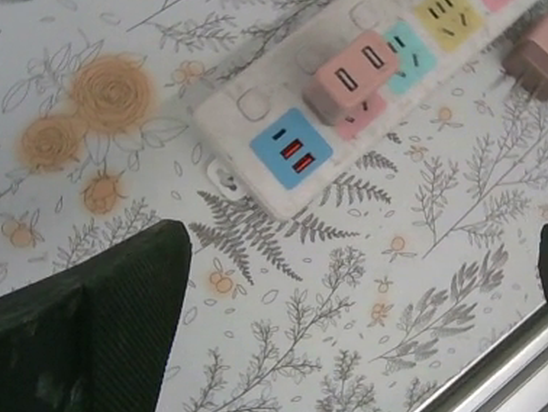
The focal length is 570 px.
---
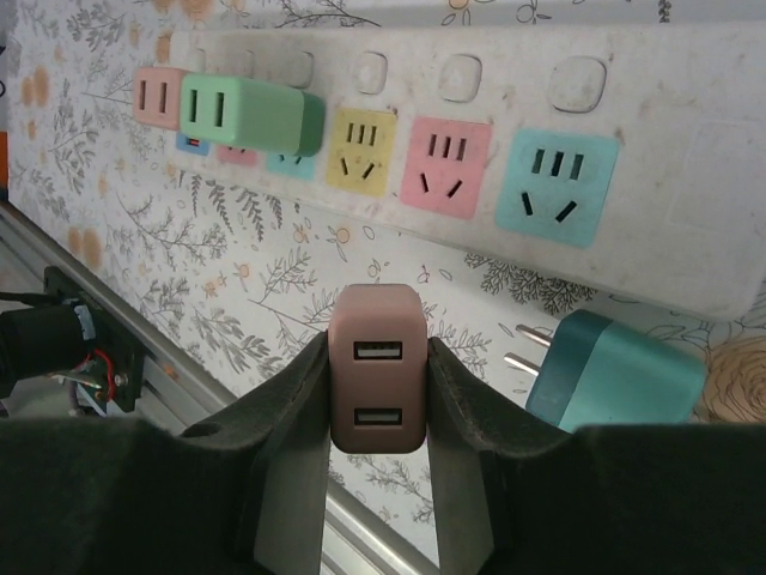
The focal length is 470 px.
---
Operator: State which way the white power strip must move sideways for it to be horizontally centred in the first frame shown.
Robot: Left.
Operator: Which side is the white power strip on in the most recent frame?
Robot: Right.
